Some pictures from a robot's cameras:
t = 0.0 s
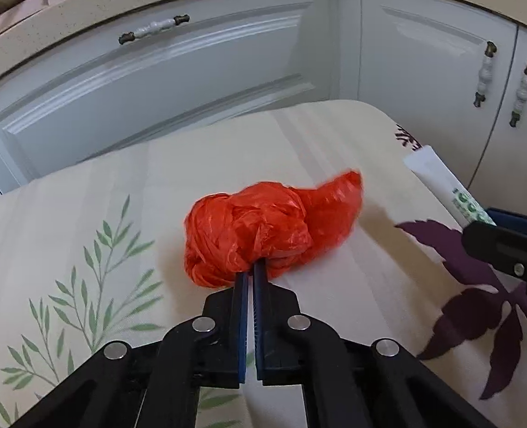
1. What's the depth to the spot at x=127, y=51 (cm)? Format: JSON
{"result_cm": 36.5}
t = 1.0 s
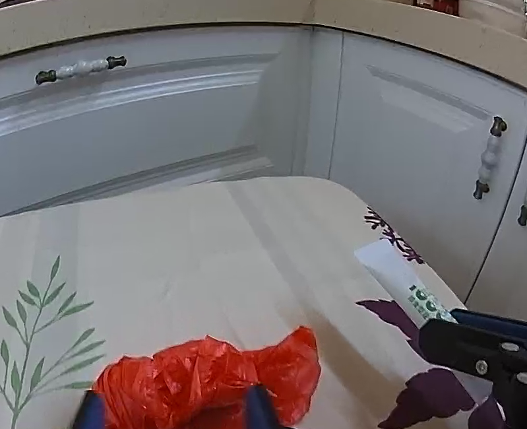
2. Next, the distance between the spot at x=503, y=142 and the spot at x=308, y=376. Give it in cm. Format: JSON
{"result_cm": 49.1}
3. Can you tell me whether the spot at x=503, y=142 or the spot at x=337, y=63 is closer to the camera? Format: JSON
{"result": "spot at x=503, y=142"}
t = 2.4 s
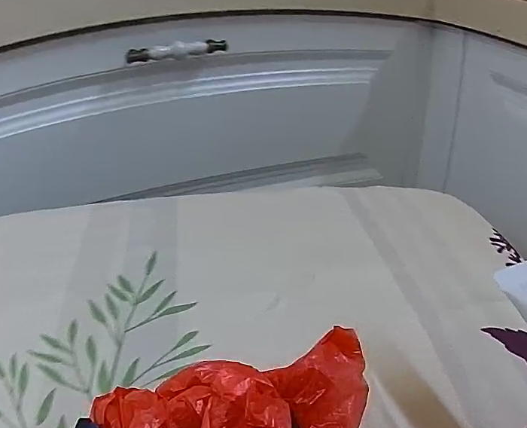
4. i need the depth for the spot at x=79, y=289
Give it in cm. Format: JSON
{"result_cm": 24.1}
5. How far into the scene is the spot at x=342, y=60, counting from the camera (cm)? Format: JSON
{"result_cm": 63.2}
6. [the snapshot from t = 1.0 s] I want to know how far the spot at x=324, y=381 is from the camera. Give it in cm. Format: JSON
{"result_cm": 17.9}
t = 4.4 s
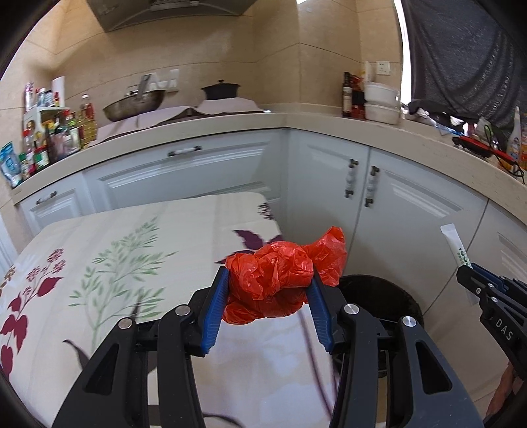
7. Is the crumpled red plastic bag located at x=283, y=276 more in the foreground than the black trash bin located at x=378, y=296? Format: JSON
{"result": true}
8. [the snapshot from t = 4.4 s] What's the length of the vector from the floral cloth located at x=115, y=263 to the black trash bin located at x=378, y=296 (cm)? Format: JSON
{"result_cm": 59.6}
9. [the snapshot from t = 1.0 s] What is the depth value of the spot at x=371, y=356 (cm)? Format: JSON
{"result_cm": 19.5}
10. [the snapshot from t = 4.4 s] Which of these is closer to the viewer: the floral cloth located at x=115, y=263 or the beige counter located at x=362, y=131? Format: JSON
{"result": "floral cloth"}
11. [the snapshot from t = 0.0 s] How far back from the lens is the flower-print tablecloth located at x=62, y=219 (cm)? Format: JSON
{"result_cm": 19.5}
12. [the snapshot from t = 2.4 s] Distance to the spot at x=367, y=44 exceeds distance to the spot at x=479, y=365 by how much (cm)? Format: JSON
{"result_cm": 43.8}
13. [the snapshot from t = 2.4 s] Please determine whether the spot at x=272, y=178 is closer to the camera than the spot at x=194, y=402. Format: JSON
{"result": false}
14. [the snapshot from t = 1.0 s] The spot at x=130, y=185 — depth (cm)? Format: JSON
{"result_cm": 59.4}
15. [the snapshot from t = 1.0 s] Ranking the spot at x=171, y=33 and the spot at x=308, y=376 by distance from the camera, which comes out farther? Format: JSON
{"result": "spot at x=171, y=33"}
